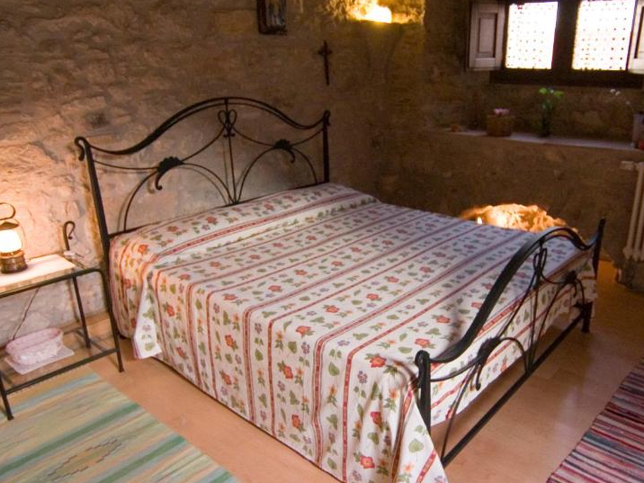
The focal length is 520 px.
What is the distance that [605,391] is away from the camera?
2.68m

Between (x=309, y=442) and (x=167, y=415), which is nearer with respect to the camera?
(x=309, y=442)

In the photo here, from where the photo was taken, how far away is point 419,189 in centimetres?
511

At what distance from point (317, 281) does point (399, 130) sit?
2799mm

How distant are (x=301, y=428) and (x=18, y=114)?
221 centimetres

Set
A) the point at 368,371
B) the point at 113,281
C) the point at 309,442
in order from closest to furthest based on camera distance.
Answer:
the point at 368,371 → the point at 309,442 → the point at 113,281

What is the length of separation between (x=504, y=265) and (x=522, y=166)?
1.91 metres

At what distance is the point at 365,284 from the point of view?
260 centimetres

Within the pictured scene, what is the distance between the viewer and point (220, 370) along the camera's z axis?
260cm

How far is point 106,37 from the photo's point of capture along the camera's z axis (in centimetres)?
314

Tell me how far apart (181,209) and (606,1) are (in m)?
3.83

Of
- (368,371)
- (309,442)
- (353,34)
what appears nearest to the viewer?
(368,371)

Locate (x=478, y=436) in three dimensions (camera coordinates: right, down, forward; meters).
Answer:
(0.75, 0.93, 2.43)

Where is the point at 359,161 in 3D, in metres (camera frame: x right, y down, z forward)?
(0.36, -0.76, 4.92)

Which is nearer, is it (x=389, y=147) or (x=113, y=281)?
(x=113, y=281)

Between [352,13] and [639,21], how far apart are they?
228 cm

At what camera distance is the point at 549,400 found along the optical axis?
2.65 m

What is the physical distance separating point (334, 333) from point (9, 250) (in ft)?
5.93

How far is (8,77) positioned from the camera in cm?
285

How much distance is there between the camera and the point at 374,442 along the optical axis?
1.93 metres

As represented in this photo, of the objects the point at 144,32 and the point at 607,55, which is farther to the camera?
the point at 607,55

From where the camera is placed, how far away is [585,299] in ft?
10.2

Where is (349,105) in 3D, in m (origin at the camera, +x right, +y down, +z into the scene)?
(0.25, -1.21, 4.66)
